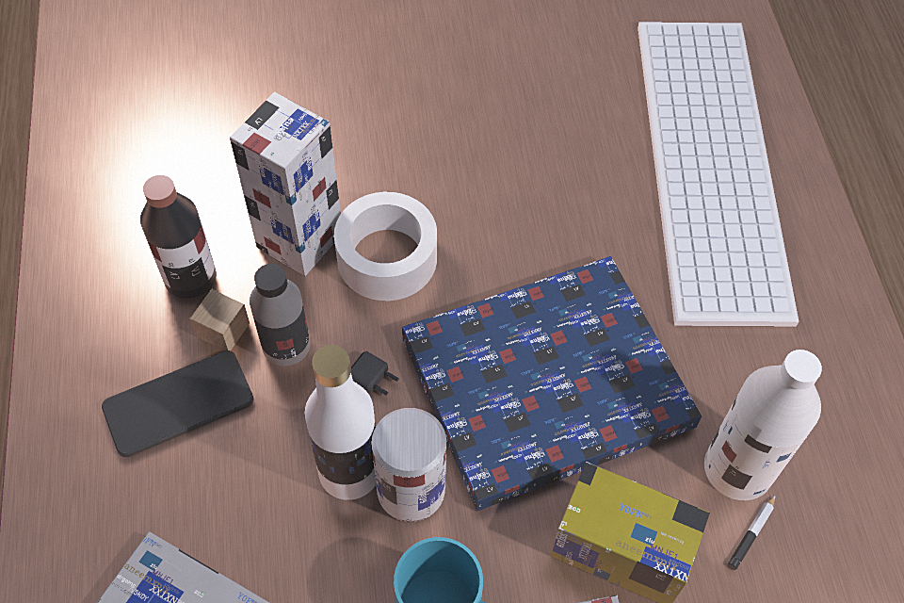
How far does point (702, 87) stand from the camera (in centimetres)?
131.5

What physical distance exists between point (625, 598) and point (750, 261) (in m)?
0.40

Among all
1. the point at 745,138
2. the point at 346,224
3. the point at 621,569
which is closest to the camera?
the point at 621,569

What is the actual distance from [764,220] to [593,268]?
210 millimetres

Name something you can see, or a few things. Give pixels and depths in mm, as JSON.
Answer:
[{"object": "box", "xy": [288, 181], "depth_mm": 1042}]

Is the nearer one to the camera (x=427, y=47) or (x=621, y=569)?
(x=621, y=569)

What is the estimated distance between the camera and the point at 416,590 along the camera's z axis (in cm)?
100.8

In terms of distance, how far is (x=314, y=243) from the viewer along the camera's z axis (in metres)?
1.16

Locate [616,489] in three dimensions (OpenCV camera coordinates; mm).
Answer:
(148, 169, 983)

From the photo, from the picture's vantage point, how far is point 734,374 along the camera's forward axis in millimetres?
1134

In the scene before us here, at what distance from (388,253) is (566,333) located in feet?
0.73

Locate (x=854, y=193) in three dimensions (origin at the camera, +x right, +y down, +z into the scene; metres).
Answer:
(0.761, -0.204, 2.062)

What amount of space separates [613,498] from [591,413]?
0.12 metres

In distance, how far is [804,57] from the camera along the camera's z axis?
88.16 inches

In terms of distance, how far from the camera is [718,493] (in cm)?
106.6

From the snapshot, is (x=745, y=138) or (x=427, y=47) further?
(x=427, y=47)

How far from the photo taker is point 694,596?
3.325ft

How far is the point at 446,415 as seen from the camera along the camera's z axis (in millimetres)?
1073
